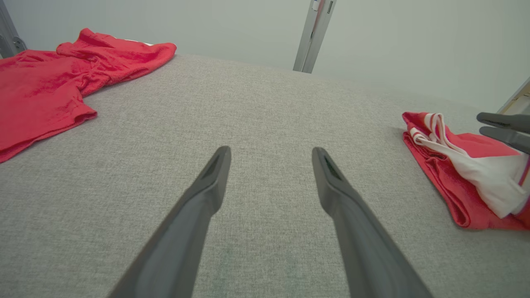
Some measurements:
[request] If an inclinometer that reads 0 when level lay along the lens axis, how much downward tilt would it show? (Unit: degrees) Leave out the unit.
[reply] 48
